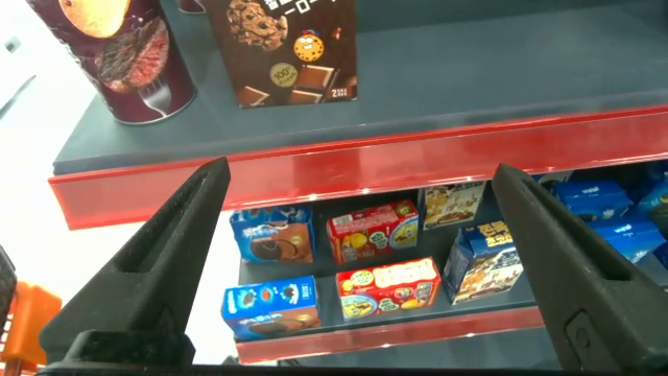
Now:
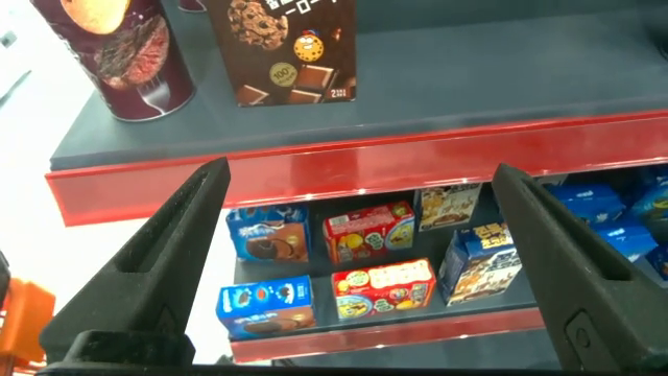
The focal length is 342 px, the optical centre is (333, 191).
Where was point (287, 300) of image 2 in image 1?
[292, 300]
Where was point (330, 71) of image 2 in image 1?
[330, 71]
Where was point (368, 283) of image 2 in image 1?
[373, 282]
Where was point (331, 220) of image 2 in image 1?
[335, 220]
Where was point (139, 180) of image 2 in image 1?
[141, 183]
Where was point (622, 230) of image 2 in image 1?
[629, 226]
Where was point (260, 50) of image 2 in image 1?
[260, 51]
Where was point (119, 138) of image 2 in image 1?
[121, 141]
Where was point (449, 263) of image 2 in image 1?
[454, 262]
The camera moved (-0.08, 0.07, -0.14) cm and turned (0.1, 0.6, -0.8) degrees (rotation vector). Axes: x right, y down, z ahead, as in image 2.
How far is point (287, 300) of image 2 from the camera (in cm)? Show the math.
Same point in image 1: (292, 300)
Lens distortion: small
Corrected for the turn = (292, 300) rotated by (-0.1, -0.6, 0.8) degrees = (287, 300)
Parallax in x = 287 - 287 = 0 px, too small to triangulate
Depth: about 47.4 cm
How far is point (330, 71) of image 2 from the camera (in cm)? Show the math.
Same point in image 1: (330, 71)
Lens distortion: small
Corrected for the turn = (330, 71) rotated by (-0.1, -0.6, 0.8) degrees = (328, 72)
Parallax in x = 328 - 330 = -2 px, too small to triangulate
Depth: about 23.3 cm
